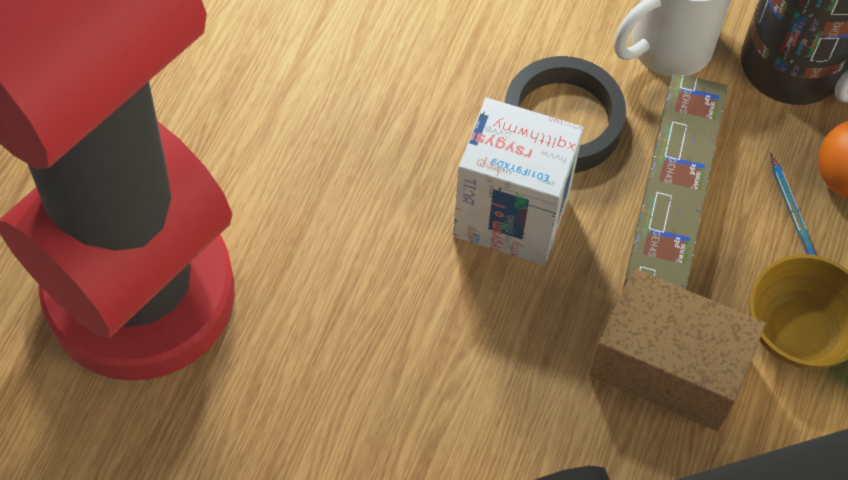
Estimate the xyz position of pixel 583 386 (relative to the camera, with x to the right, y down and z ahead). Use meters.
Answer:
(0.120, 0.110, 1.120)

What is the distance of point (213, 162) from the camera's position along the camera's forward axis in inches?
47.38

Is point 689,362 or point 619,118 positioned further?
point 619,118

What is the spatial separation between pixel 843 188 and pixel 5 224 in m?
0.632

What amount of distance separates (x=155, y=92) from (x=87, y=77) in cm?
45.8

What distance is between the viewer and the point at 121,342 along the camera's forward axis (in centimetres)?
109.1

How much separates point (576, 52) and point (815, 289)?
0.932ft

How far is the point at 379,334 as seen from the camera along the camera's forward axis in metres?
1.137

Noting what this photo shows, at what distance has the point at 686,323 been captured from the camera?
1.078m

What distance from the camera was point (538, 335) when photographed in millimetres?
1139

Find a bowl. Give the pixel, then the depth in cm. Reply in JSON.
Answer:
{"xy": [803, 310], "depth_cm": 114.9}

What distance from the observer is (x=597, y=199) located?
1.195 m

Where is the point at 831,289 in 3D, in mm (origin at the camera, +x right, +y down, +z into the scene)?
(312, 38, 1142)

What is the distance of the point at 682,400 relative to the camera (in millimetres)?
1087

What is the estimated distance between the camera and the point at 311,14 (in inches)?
50.09

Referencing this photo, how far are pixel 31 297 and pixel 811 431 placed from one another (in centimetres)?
59.8

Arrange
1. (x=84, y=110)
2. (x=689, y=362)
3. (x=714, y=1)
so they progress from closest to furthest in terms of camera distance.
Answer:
(x=84, y=110) < (x=689, y=362) < (x=714, y=1)

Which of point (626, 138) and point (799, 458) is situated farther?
point (626, 138)

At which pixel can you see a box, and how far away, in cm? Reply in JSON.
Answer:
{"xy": [676, 349], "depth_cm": 106.8}
